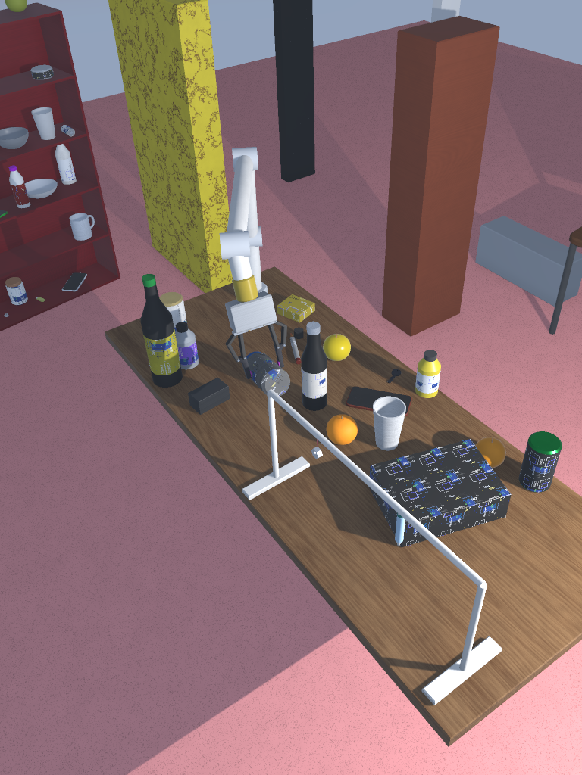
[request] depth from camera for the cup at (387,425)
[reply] approximately 1.56 metres
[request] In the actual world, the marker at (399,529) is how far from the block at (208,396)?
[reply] approximately 0.68 metres
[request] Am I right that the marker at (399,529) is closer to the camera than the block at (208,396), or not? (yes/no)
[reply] yes
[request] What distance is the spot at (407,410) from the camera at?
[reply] approximately 1.71 metres
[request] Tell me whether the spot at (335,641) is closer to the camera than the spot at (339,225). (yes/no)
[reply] yes
